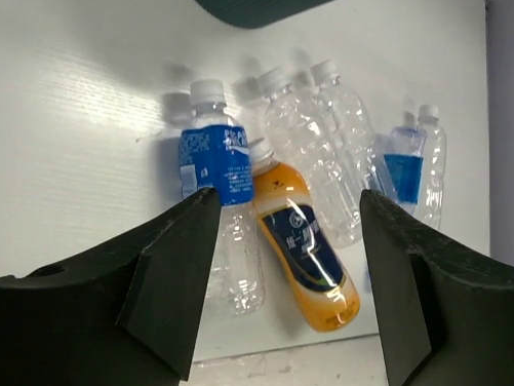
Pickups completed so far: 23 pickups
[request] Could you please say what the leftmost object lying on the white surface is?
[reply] A clear bottle with a blue label.
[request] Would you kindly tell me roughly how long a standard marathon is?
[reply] About 42.2 kilometres.
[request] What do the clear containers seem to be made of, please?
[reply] Transparent plastic.
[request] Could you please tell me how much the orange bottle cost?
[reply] Sorry, the photo can't show that.
[request] Still short of the orange bottle at column 302, row 254 after the jaws advance 19 cm straight ahead?
[reply] nope
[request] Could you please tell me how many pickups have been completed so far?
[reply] So far, 23 pickups have been completed.
